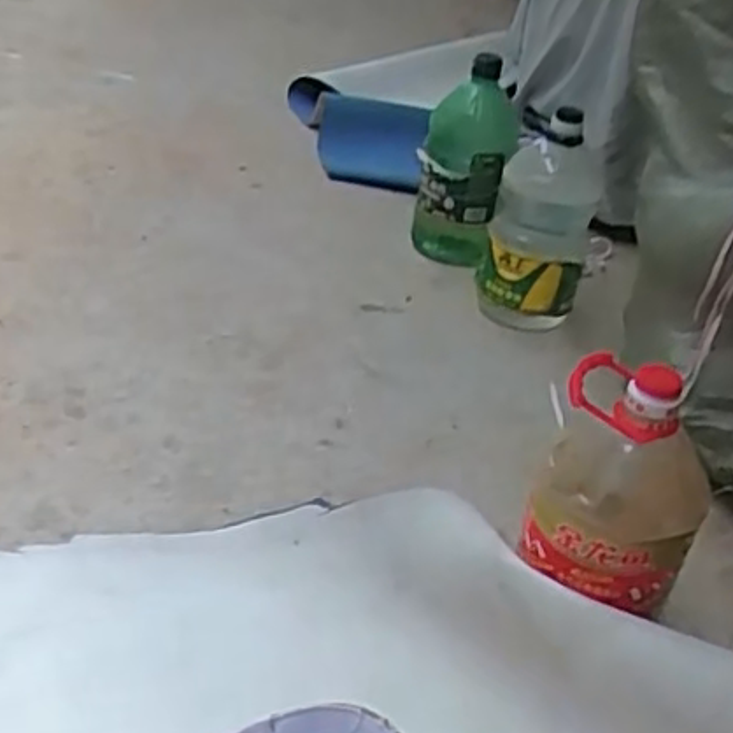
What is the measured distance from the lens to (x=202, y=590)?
1.063 metres

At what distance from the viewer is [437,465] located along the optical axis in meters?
1.353

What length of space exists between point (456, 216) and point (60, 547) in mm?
990

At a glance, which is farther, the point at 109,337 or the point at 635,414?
the point at 109,337

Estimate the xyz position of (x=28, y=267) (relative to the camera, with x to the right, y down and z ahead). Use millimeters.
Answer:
(-571, -167, 1698)

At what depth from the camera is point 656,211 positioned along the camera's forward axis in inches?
56.95

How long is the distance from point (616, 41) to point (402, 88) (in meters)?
0.780

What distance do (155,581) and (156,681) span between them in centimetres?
12.0

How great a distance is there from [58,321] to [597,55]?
1.247 meters

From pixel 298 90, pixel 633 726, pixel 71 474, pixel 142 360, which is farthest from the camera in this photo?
pixel 298 90

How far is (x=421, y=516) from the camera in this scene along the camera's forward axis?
106.6cm

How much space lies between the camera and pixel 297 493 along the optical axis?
1294mm

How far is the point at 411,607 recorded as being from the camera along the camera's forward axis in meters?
1.029

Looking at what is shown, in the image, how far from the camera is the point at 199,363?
1.452 meters

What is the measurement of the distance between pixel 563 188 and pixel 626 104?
17.91 inches

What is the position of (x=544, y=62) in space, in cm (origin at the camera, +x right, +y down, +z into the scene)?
(39.6, -67.5, 232.3)

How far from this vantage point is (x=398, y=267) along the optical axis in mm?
1808

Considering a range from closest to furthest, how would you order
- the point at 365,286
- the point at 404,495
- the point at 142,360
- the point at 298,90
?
the point at 404,495
the point at 142,360
the point at 365,286
the point at 298,90

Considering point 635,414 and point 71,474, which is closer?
point 635,414

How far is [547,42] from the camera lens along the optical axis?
7.775 ft

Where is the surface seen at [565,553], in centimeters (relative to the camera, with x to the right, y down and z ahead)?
(19.1, 18.0, 96.0)

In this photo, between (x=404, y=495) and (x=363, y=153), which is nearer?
(x=404, y=495)

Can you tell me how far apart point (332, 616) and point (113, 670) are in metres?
0.231
